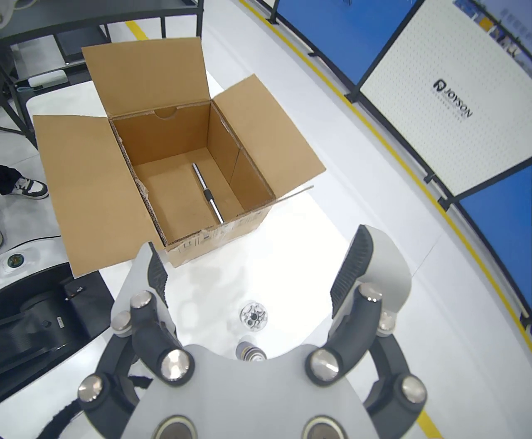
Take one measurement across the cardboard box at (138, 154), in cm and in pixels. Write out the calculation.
Physical span ≈ 45.3 cm
Edge pixels: (47, 181), (284, 112)
Apparent span = √((284 − 47)² + (181 − 112)²) = 247 px
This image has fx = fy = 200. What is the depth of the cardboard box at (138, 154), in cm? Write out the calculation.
Distance from the camera = focal length × physical span / apparent span = 200 × 45.3 / 247 = 36.7 cm
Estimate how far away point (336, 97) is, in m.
2.03
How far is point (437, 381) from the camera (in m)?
1.17
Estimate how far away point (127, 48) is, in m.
0.35
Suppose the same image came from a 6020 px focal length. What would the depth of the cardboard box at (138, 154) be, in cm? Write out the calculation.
Distance from the camera = focal length × physical span / apparent span = 6020 × 45.3 / 247 = 1104.1 cm
